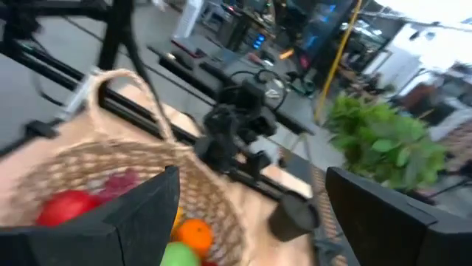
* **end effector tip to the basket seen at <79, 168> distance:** 350 mm
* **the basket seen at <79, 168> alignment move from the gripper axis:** left 245 mm / down 118 mm
